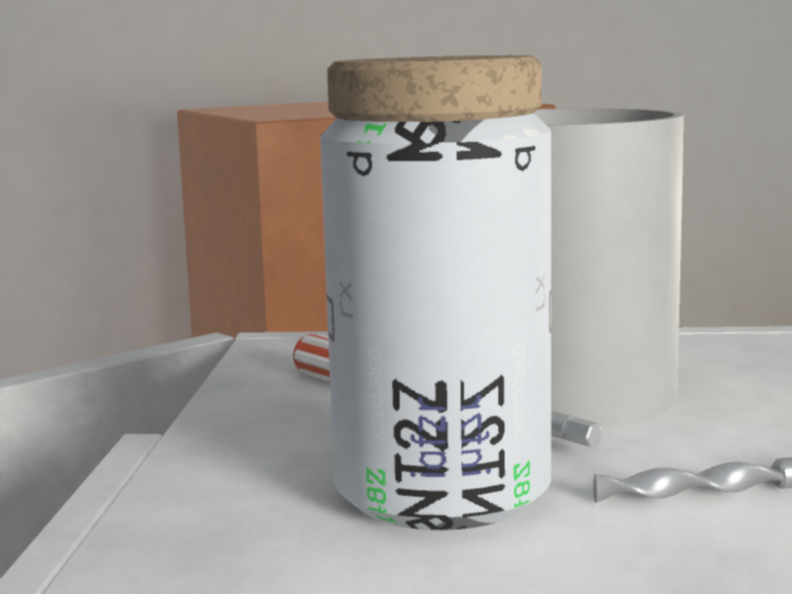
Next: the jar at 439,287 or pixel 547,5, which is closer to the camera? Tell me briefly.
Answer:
Going with the jar at 439,287.
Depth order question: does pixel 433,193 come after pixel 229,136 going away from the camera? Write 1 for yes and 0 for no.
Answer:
0
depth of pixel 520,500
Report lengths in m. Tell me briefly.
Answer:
It's about 0.331 m away.
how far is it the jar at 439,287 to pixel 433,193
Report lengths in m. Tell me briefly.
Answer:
My estimate is 0.024 m.
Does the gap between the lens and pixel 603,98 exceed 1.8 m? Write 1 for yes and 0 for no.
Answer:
1
